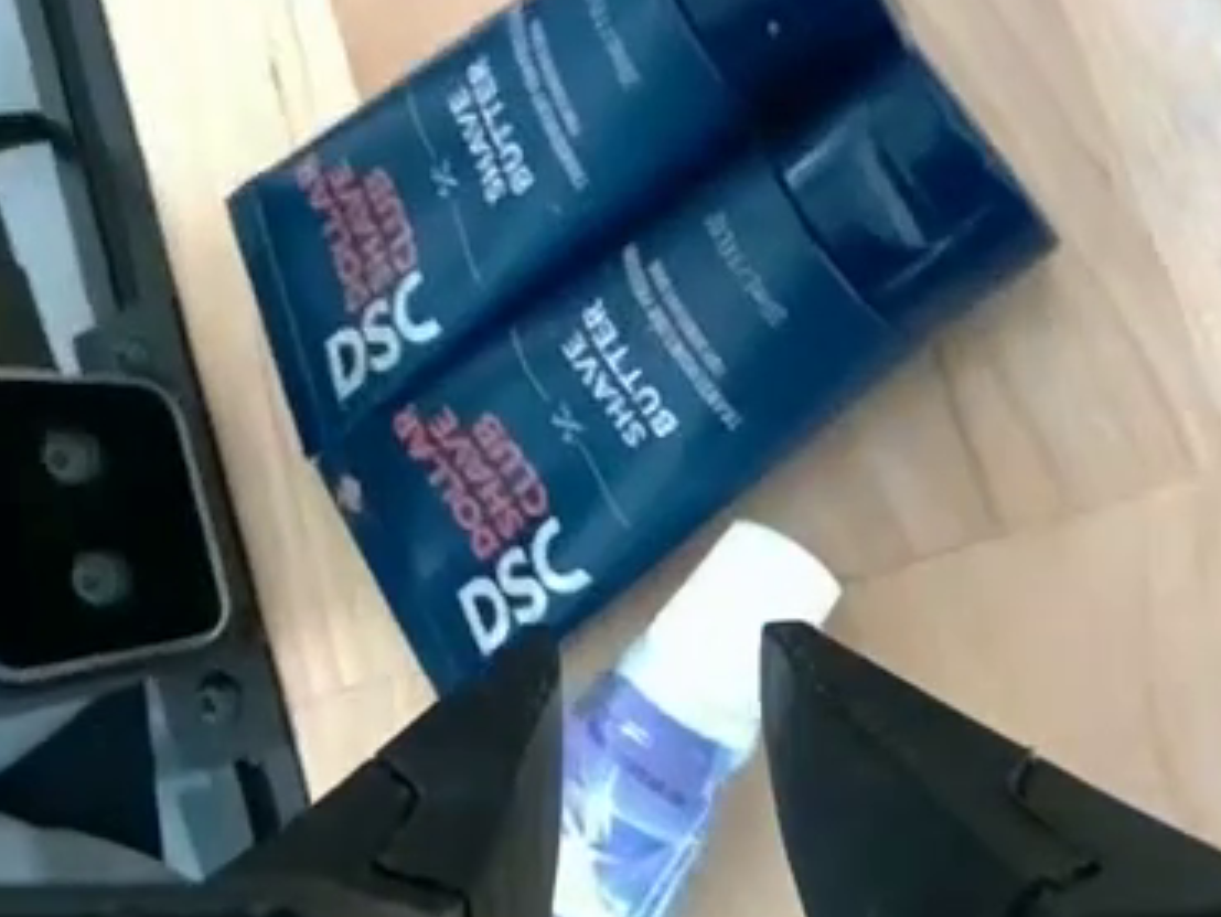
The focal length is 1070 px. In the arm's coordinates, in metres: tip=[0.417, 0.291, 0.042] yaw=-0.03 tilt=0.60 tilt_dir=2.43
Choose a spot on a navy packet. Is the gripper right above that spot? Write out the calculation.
Navy packet: pixel (537, 475)
Spot straight below the gripper: (722, 640)
Error right in the picture: about -0.025 m
Error up in the picture: about 0.020 m
Picture right, in the arm's axes = (cos(yaw), sin(yaw)) = (cos(-0.03), sin(-0.03)) = (1.000, -0.030)
Picture up, in the arm's axes = (-sin(yaw), cos(yaw)) = (0.030, 1.000)
Move = error right * picture right + error up * picture up = -0.025 * (1.000, -0.030) + 0.020 * (0.030, 1.000) = (-0.024, 0.021) m
Goal = tip + move = (0.417, 0.291) + (-0.024, 0.021) = (0.393, 0.312) m
Distance to move = sqrt((-0.024)^2 + 0.021^2) = 0.032 m
Lined up (within 0.02 m)? 0.032 >= 0.02, so no
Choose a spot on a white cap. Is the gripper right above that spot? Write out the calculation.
White cap: pixel (759, 580)
Spot straight below the gripper: (722, 640)
Error right in the picture: about 0.004 m
Error up in the picture: about 0.007 m
Picture right, in the arm's axes = (cos(yaw), sin(yaw)) = (cos(-0.03), sin(-0.03)) = (1.000, -0.030)
Picture up, in the arm's axes = (-sin(yaw), cos(yaw)) = (0.030, 1.000)
Move = error right * picture right + error up * picture up = 0.004 * (1.000, -0.030) + 0.007 * (0.030, 1.000) = (0.004, 0.007) m
Goal = tip + move = (0.417, 0.291) + (0.004, 0.007) = (0.421, 0.298) m
Distance to move = sqrt(0.004^2 + 0.007^2) = 0.008 m
Lined up (within 0.02 m)? 0.008 < 0.02, so yes
